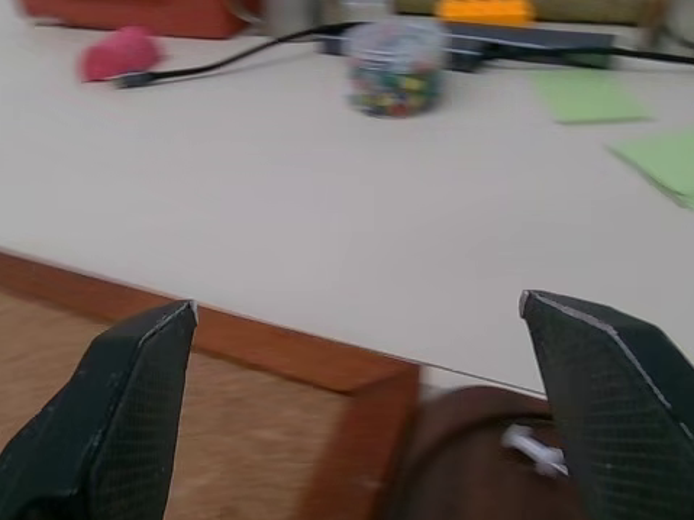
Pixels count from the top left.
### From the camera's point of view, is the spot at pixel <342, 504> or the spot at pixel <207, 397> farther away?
Looks like the spot at pixel <207, 397>.

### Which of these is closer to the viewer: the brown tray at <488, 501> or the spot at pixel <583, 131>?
The closer one is the brown tray at <488, 501>.

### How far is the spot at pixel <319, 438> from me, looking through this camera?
The depth is 0.160 m.

